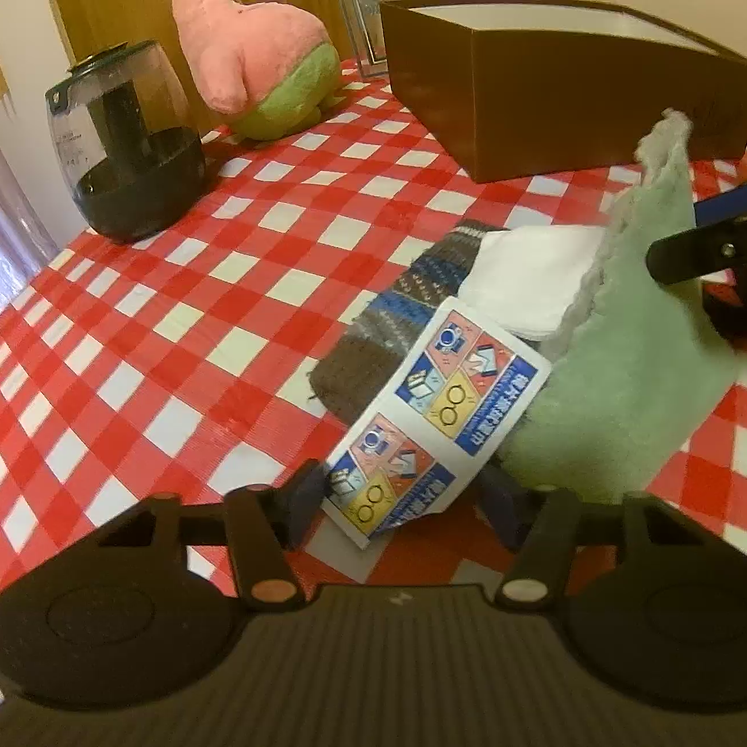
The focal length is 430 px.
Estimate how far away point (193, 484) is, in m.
0.174
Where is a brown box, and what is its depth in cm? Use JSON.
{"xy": [541, 97], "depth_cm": 24.2}
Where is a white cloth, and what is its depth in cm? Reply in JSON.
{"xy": [525, 278], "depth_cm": 18.8}
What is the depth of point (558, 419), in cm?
14.9
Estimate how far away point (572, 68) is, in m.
0.225
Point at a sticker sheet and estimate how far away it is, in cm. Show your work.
Pixel: (468, 380)
Edges: (350, 536), (503, 330)
Size in pixels = sqrt((503 - 350)^2 + (536 - 330)^2) = 257 px
Physical size: about 9.9 cm
Distance from the camera = focal length * physical size / size in pixels = 430 * 9.9 / 257 = 16.6 cm
